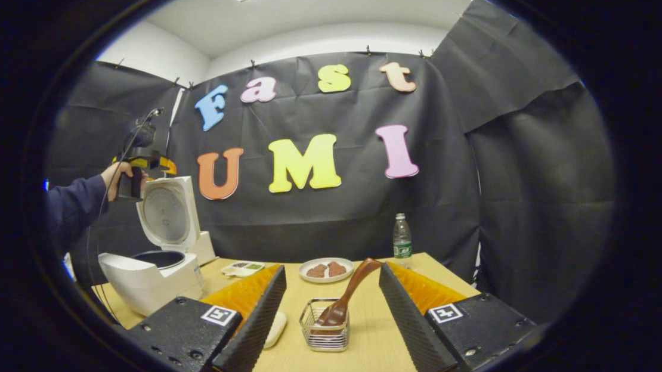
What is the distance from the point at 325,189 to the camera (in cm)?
89.2

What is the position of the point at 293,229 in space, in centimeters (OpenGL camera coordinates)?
(-17.9, -23.4, -87.1)

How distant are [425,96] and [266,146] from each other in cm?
91.3

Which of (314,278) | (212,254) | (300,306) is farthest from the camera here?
(212,254)

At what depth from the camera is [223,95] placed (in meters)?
0.962

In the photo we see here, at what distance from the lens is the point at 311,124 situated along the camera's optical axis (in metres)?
0.928

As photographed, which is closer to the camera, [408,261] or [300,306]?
[300,306]

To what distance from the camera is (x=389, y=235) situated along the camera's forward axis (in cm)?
84.7

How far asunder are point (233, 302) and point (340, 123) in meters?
0.959

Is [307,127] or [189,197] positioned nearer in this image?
[189,197]

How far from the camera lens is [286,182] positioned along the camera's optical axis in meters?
0.904

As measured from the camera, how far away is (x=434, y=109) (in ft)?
2.830

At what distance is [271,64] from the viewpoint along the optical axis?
0.964 metres

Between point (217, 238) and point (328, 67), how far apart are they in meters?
1.280

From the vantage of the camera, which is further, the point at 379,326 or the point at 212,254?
the point at 212,254

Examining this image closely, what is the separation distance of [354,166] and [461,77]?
0.841 m

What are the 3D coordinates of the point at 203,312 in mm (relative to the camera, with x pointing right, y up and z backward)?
(-62, -68, -56)

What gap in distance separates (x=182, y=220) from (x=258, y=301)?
1.581ft

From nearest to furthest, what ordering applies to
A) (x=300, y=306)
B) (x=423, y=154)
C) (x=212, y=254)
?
(x=300, y=306) → (x=212, y=254) → (x=423, y=154)

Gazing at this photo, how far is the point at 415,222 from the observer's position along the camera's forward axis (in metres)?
0.845

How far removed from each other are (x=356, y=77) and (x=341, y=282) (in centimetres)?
113.6

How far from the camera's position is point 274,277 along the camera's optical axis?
12.0 centimetres

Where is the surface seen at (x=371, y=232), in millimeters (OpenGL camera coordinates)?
(188, -246, -854)
